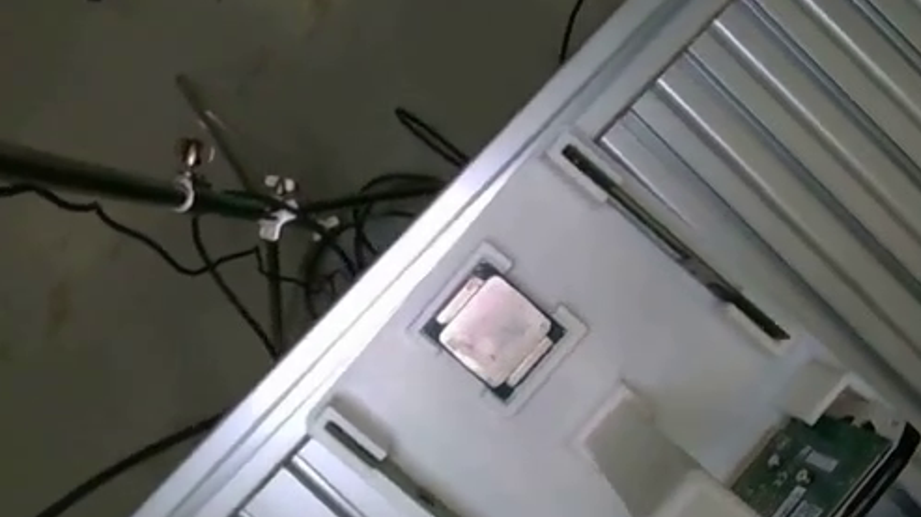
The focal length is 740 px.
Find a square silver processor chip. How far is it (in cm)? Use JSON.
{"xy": [492, 327], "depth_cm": 34.5}
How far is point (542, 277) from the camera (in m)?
0.36
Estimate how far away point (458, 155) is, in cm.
121.2
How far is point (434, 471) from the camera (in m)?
0.36
